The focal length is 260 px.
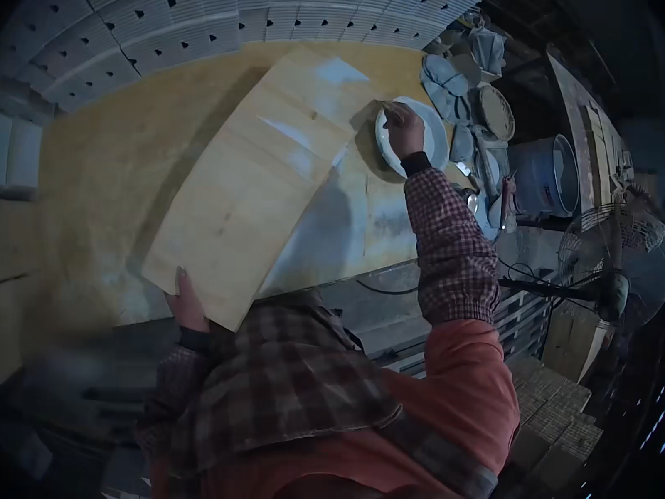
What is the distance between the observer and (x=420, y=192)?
359 mm

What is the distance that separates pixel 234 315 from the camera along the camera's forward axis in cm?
37.8

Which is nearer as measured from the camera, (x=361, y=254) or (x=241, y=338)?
(x=241, y=338)

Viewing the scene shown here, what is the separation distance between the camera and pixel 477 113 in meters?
0.608

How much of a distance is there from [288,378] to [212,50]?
627 mm

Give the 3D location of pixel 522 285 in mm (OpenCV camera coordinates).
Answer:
(1178, 232, 1261)

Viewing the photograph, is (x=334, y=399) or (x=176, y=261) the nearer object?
(x=334, y=399)

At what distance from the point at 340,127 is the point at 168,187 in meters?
0.358

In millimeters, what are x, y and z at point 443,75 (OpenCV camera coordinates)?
(316, -490, 554)

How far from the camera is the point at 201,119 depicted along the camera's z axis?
0.441m

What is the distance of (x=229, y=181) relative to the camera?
13.83 inches

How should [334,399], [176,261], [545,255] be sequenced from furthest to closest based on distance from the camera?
[545,255]
[176,261]
[334,399]

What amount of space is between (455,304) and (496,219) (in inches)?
21.62

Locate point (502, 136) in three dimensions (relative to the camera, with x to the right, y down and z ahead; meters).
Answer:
(0.516, -0.337, 0.593)

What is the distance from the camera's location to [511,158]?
0.762 m

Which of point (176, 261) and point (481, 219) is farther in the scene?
point (481, 219)

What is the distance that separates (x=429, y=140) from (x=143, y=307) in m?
0.775

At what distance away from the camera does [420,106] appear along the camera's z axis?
51.0cm

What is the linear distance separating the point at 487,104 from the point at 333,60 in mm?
507

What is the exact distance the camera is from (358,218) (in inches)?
22.03

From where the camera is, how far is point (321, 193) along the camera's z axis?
20.92 inches

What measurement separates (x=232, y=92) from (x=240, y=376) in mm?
536

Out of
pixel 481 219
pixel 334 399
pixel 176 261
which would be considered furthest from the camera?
pixel 481 219
